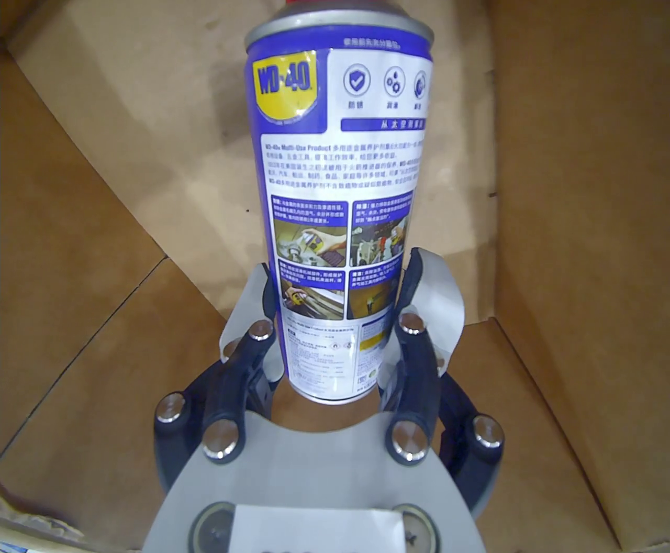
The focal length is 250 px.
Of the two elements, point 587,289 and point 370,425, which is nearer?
point 370,425

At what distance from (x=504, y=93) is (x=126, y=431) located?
0.253 m

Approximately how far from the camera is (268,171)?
0.079 metres

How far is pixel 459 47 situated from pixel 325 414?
0.246 metres

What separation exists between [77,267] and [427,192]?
192 mm

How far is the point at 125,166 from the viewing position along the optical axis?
0.137 meters

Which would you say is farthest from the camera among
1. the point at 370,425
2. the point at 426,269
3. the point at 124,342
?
the point at 124,342

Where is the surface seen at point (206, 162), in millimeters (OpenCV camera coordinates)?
(-67, -59, 140)

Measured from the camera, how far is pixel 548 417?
14.4cm

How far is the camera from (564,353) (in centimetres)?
12.1

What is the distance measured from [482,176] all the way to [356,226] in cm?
10.5

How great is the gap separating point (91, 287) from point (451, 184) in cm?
20.2

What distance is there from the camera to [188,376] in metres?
0.164

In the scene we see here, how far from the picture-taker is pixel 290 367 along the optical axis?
12.0 cm

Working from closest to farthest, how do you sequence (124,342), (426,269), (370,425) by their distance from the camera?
(370,425) → (426,269) → (124,342)

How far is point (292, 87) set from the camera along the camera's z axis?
2.61 inches

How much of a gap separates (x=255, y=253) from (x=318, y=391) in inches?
4.03

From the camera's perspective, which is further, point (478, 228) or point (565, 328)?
point (478, 228)

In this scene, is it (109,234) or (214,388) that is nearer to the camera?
(214,388)

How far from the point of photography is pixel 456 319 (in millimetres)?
84

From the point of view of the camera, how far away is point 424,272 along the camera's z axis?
0.095m

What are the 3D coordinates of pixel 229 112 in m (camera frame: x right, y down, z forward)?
(-0.049, -0.078, 0.124)

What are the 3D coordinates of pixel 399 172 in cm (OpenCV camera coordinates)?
(2.3, -3.0, 7.9)
